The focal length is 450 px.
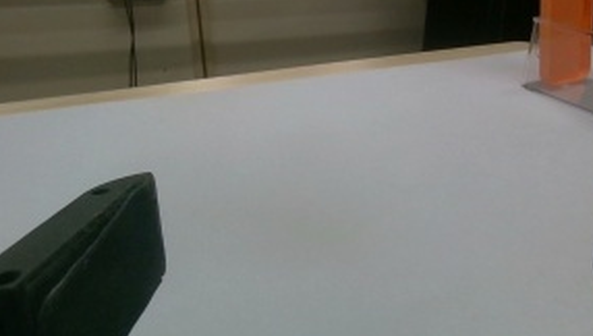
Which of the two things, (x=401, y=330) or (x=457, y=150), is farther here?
(x=457, y=150)

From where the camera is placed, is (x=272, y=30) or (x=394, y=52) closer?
(x=272, y=30)

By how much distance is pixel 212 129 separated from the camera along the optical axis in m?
0.378

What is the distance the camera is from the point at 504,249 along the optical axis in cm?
24.4

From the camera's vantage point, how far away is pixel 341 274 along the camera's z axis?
0.233 metres

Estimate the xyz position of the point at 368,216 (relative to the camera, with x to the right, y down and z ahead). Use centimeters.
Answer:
(4.4, 3.0, 27.4)

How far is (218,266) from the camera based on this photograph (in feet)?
0.788

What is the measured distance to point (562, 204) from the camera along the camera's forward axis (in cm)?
28.0

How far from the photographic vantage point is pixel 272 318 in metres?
0.210

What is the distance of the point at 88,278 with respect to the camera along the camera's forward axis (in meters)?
0.069

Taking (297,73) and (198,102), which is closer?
(198,102)

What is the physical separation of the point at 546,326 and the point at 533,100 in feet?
0.972

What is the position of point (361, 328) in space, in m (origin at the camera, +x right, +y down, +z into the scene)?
(0.030, 0.073, 0.203)

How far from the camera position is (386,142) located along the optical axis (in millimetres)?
357

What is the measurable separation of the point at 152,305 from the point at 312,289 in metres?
0.076

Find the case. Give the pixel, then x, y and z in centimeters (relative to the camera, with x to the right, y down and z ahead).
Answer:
(567, 7), at (28.3, -16.9, 44.4)

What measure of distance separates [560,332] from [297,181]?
17.7 centimetres

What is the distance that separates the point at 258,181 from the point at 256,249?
69mm
